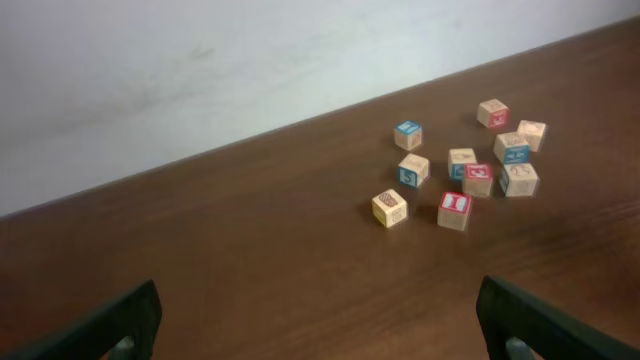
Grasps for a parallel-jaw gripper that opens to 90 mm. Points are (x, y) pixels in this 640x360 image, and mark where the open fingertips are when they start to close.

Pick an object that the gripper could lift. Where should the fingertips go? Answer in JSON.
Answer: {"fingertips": [[394, 167], [432, 186]]}

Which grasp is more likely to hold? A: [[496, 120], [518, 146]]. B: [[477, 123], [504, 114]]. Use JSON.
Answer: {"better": "B", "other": "finger_hits_object"}

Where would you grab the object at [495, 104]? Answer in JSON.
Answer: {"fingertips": [[472, 123], [511, 114]]}

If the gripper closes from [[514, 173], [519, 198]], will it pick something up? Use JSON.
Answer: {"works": true}

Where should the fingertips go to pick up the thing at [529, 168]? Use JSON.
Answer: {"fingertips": [[499, 171], [510, 202]]}

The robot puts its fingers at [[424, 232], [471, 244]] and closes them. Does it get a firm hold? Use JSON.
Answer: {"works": false, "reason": "misses"}

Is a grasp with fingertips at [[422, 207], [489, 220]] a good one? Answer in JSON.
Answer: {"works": true}

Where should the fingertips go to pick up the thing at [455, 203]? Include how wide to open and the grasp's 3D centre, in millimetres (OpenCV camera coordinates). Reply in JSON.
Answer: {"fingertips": [[431, 210], [477, 221]], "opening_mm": 52, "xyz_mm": [160, 42, 388]}

